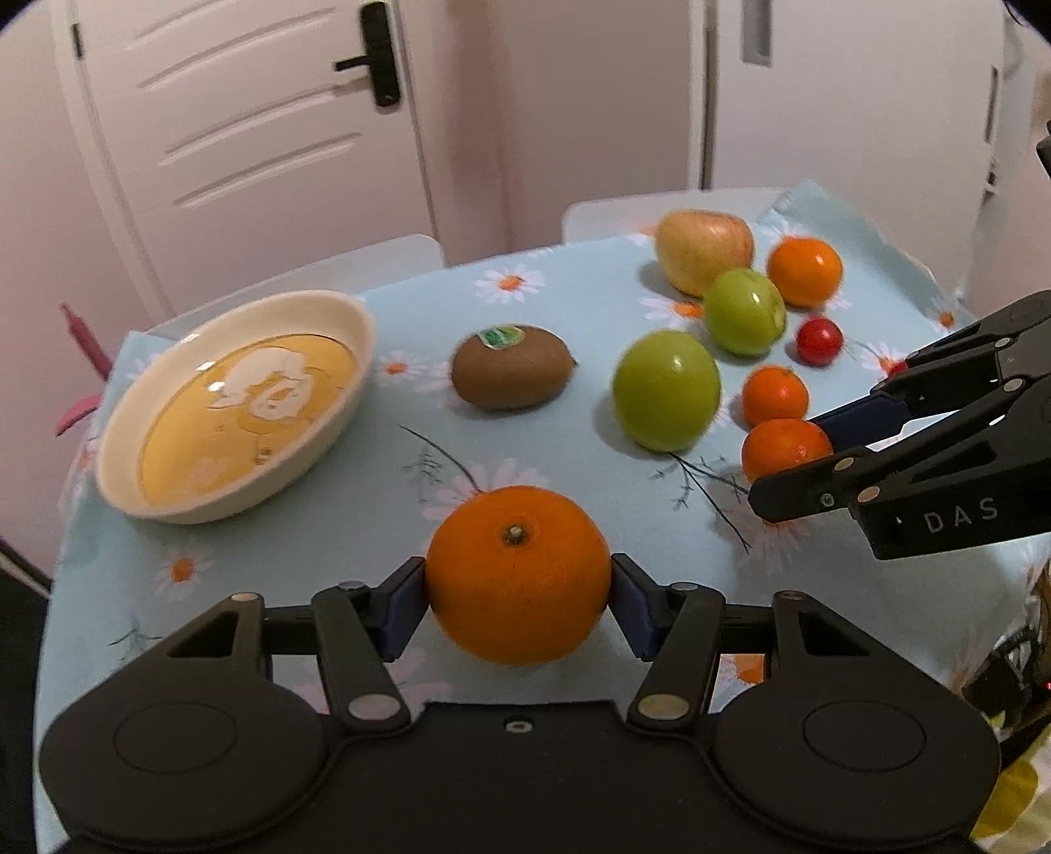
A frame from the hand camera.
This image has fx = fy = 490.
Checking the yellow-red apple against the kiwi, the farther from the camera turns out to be the yellow-red apple.
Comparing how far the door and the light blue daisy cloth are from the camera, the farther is the door.
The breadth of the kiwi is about 4.5 cm.
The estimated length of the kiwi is 6.5 cm.
